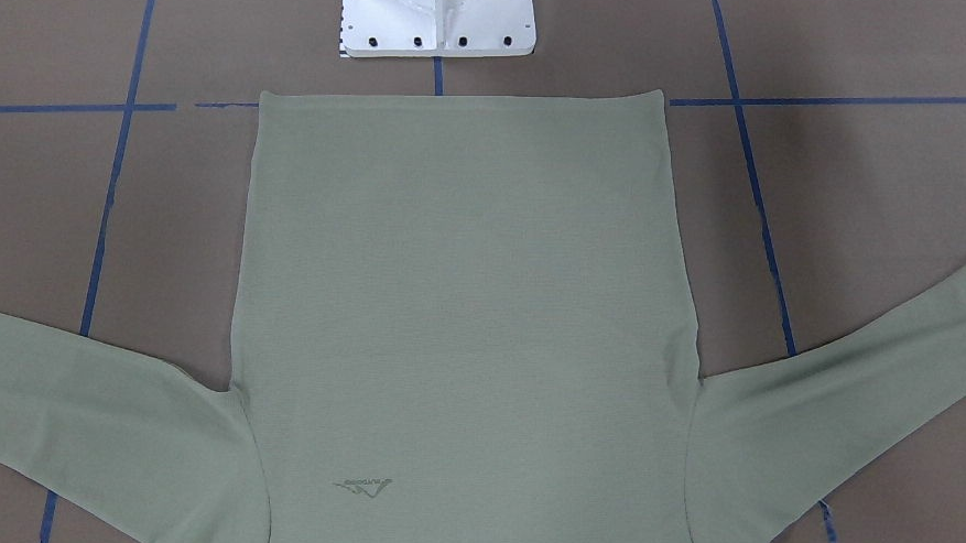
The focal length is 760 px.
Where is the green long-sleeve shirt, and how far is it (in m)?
(463, 437), 0.814 m
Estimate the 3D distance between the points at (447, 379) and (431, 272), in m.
0.132
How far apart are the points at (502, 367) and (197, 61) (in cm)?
58.6
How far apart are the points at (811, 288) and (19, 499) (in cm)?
90.2
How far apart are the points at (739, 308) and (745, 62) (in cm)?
38.5
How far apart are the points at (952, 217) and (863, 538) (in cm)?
43.9
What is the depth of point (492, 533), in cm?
77.4
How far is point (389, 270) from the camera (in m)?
0.888
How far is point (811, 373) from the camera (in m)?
0.846
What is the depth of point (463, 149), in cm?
96.6
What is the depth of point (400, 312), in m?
0.873
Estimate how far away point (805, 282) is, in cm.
91.9
